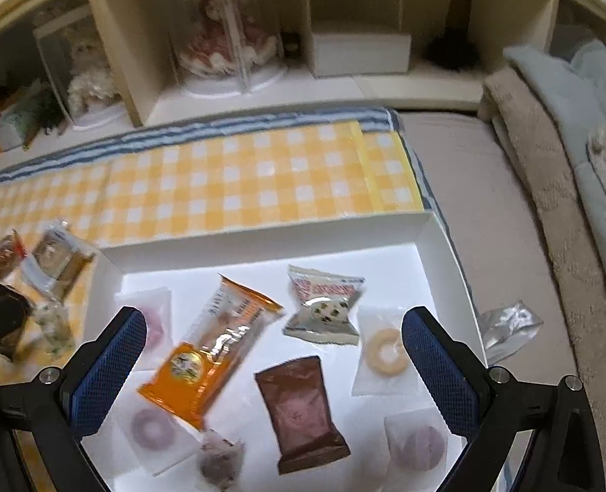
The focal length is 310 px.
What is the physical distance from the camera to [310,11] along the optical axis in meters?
0.40

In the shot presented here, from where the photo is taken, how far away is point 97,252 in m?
0.24

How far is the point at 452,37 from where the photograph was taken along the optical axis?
525 millimetres

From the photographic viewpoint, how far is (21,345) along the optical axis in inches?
8.93

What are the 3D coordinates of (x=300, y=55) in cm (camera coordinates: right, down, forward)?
(0.3, -34.0, 48.4)

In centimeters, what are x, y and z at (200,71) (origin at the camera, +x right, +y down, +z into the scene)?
(-15.5, -27.1, 41.0)

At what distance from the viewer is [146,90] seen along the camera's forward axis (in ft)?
1.25

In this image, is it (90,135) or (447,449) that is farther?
(90,135)

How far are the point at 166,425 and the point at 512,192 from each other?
1.559ft

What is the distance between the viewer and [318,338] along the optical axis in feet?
0.81

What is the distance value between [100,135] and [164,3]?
238mm

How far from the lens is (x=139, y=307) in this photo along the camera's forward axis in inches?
10.20

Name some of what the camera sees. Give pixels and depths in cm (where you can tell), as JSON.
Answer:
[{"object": "white-and-red cookie packet", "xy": [322, 308], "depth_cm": 23.5}, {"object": "pale ring donut", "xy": [387, 349]}, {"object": "brown packet", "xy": [304, 413], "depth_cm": 21.1}, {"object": "empty silvery wrapper", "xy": [510, 327], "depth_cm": 25.4}, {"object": "orange packet", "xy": [209, 351], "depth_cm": 21.6}]

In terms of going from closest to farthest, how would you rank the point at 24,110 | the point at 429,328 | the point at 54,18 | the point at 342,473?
the point at 429,328 → the point at 342,473 → the point at 54,18 → the point at 24,110

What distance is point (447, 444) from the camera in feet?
0.65

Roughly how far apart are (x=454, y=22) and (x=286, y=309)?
69.1 cm

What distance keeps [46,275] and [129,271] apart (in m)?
0.10

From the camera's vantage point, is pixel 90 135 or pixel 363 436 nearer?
pixel 363 436
